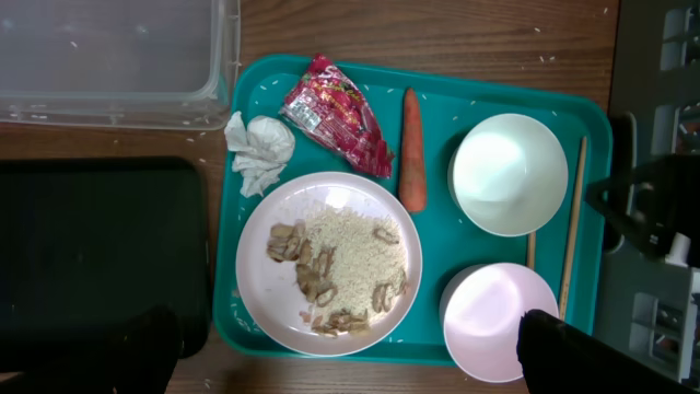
Tell me how wide the crinkled red snack wrapper is. Roughly is fine. Write numbers in words. Answer: six centimetres
What's the real length of the crinkled red snack wrapper, longest dimension? Roughly is fine. Write numbers in words. Answer: eleven centimetres
Distance of the crinkled red snack wrapper at [326, 107] relative to the tray at [461, 102]? Roughly is fine. Write numbers in words. Answer: fifteen centimetres
From the camera, how far is the white tissue? Roughly is fine. Write numbers in words. Answer: thirty-three centimetres
